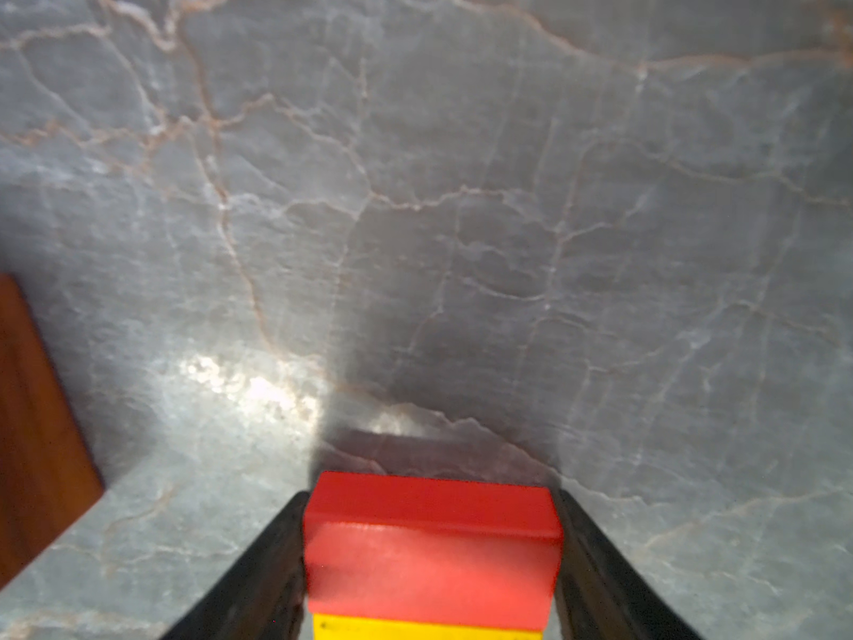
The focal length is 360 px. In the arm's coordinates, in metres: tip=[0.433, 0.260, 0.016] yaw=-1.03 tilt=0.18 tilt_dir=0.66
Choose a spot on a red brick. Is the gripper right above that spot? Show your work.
Red brick: pixel (431, 566)
Going straight down, the gripper lands at: (426, 518)
Gap right in the image ≈ 0.001 m
Gap up in the image ≈ 0.002 m
Image right, in the arm's axes = (cos(yaw), sin(yaw)) = (cos(-1.03), sin(-1.03)) = (0.515, -0.857)
Image up, in the arm's axes = (-sin(yaw), cos(yaw)) = (0.857, 0.515)
Move = gap right · image right + gap up · image up = 0.001 · (0.515, -0.857) + 0.002 · (0.857, 0.515) = (0.002, 0.000) m
Target = tip + move = (0.433, 0.260) + (0.002, 0.000) = (0.435, 0.260) m
Length of the move = √(0.002² + 0.000²) = 0.002 m
Lined up (within 0.02 m)? 0.002 < 0.02, so yes
